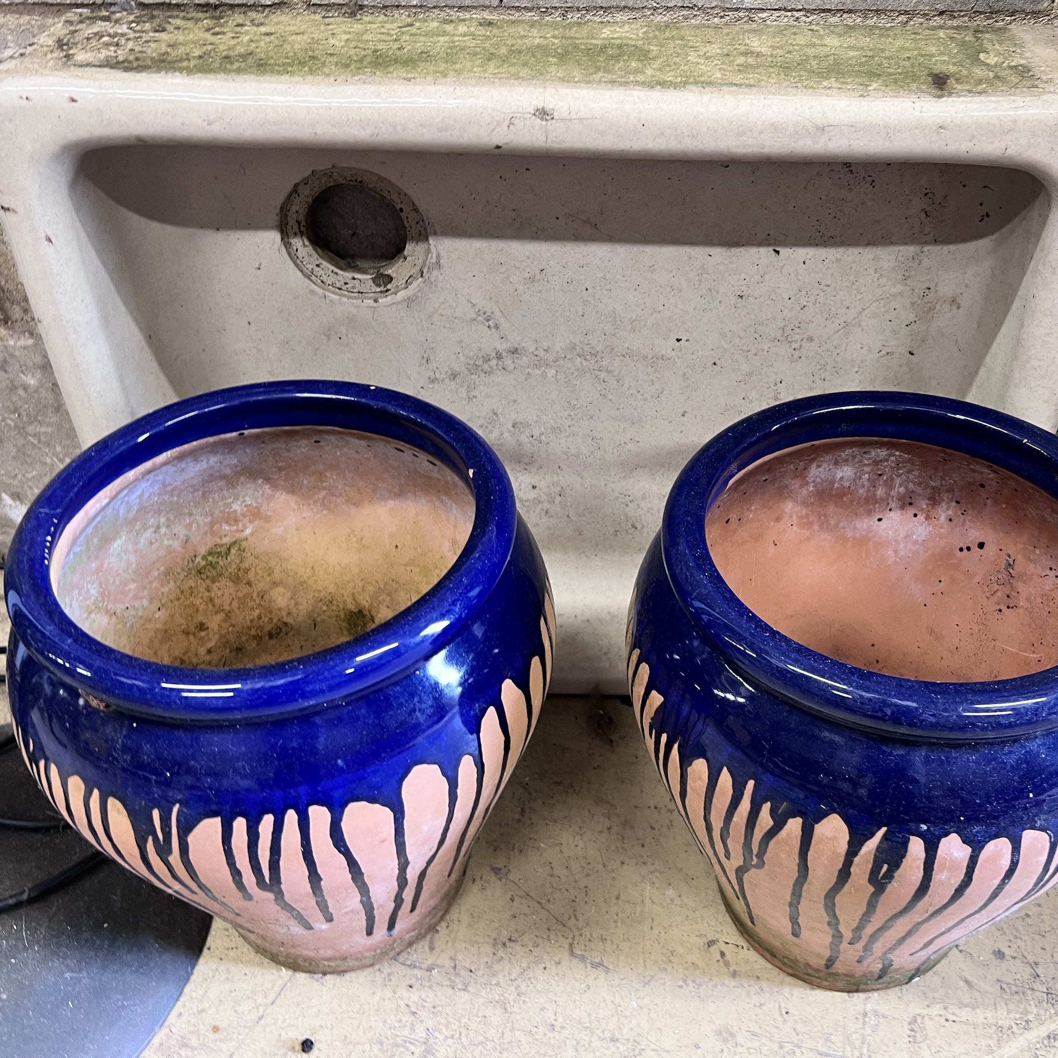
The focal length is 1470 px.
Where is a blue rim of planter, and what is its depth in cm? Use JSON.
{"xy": [292, 673], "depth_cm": 77.4}
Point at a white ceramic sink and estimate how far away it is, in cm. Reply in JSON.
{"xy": [565, 235], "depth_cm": 101.6}
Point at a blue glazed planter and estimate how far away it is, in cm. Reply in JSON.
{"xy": [893, 756], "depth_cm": 78.2}
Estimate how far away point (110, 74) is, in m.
0.920
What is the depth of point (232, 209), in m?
1.014
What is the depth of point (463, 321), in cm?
106.1
